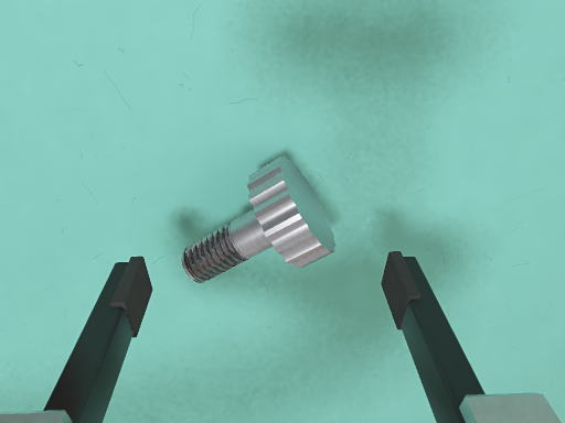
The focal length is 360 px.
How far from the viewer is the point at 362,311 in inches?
9.53

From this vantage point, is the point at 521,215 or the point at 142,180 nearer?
the point at 142,180

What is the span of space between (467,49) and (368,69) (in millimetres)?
40

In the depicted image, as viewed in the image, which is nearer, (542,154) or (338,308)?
(542,154)

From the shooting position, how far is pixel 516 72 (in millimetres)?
151

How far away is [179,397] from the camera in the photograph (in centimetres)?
29.8

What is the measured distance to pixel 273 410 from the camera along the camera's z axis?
0.320 metres

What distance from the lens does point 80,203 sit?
17.9 cm

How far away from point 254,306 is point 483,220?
14.7 cm

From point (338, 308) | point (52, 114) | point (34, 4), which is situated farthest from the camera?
point (338, 308)

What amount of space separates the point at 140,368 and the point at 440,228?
0.773 ft

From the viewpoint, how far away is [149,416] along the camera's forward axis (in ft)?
1.037

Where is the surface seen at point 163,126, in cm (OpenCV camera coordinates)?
(-5.2, -3.8, 15.8)

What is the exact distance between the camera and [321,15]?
135 millimetres

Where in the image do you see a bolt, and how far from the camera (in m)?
[279, 219], 0.137 m

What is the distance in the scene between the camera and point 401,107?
0.518 feet

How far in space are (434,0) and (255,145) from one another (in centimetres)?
9.1

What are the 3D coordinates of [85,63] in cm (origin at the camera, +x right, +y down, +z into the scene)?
(-7.8, -5.9, 14.1)
